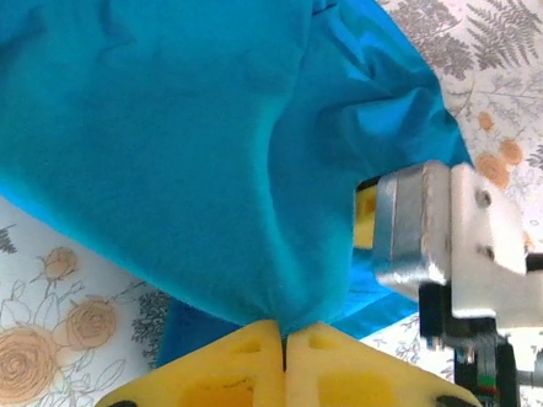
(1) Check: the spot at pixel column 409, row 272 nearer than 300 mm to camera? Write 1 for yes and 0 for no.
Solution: 1
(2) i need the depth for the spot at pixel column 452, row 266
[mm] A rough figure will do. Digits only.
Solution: 142
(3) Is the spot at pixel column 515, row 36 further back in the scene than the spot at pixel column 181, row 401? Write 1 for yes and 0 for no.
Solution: 1
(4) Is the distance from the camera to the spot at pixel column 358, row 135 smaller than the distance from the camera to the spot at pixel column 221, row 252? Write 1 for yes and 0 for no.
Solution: 0
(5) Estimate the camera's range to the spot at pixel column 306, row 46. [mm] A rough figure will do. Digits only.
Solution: 375
